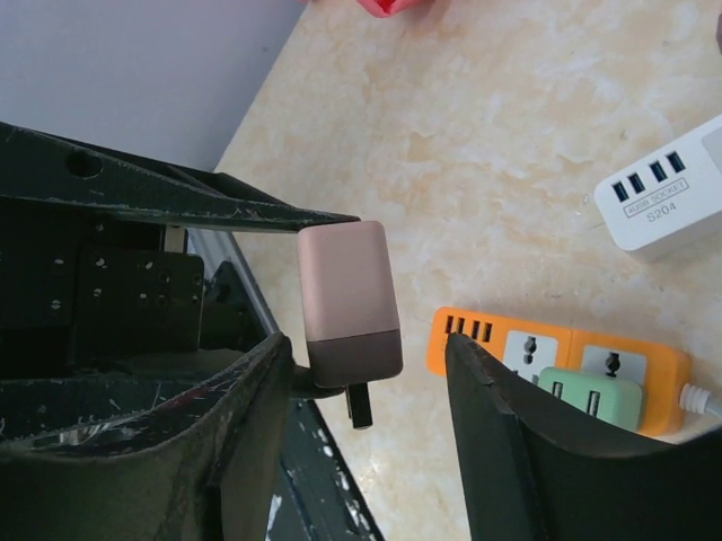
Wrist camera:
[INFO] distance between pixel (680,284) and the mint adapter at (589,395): 103 mm.
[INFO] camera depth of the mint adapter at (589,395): 223 mm.
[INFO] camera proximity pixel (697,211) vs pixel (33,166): Pixel (33,166).
